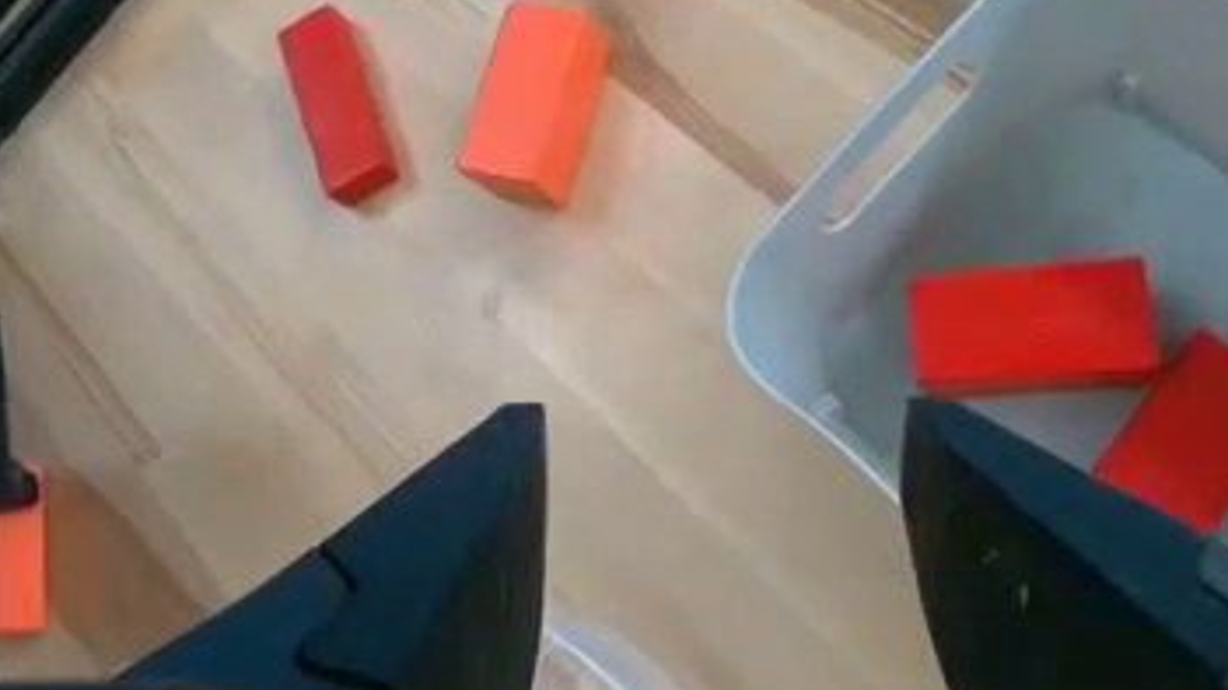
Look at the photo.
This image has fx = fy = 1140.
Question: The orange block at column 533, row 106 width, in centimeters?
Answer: 4.0 cm

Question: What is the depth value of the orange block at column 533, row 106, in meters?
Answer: 0.371 m

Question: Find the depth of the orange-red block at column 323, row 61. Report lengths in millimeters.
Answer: 422 mm

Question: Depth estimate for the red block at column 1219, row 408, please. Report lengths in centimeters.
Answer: 28.7 cm

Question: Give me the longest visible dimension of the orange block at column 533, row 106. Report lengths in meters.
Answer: 0.065 m

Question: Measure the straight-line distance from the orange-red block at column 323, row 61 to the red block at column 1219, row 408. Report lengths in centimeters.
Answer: 31.6 cm

